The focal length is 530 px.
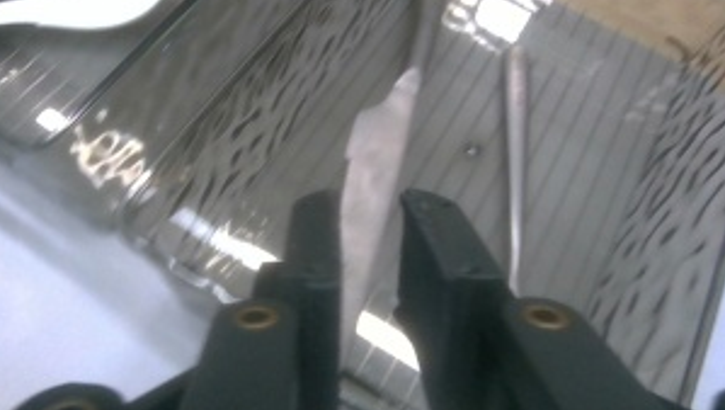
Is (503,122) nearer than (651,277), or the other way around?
(651,277)

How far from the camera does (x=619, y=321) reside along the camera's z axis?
195 millimetres

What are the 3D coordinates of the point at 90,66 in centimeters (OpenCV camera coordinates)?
(-13.0, -6.6, 24.1)

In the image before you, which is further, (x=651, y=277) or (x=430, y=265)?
(x=651, y=277)

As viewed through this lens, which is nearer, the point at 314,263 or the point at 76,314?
the point at 314,263

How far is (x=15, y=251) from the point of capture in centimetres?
20.5

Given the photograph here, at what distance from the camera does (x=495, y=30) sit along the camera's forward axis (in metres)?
0.281

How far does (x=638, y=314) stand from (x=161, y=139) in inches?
7.25

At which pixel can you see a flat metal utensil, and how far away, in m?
[384,129], 0.246 m

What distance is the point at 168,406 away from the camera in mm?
63

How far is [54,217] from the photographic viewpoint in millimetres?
212

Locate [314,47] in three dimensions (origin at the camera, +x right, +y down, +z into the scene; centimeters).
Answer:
(-1.9, -6.2, 20.5)

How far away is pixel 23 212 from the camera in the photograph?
8.32 inches

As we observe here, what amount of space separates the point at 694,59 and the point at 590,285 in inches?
5.46

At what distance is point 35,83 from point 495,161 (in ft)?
0.715

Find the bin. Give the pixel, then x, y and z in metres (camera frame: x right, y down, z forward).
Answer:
(684, 207), at (0.117, 0.001, 0.199)

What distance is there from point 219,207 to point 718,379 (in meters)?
0.215

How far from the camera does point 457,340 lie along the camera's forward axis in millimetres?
79

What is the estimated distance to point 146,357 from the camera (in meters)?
0.197
